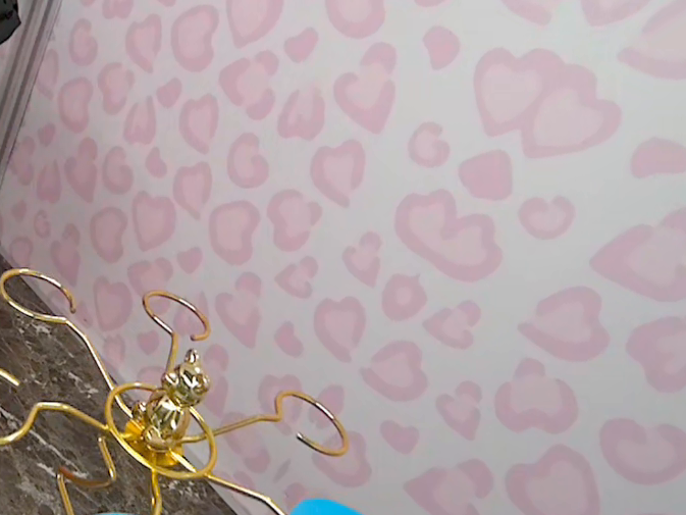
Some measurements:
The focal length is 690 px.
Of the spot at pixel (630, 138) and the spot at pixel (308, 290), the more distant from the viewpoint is the spot at pixel (308, 290).
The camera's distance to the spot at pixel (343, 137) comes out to 761 mm.
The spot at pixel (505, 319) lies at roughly 719 mm from the camera.
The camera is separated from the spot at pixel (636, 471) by 689 mm.
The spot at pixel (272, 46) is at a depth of 783 mm.
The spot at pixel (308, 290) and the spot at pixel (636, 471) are 315 mm apart.
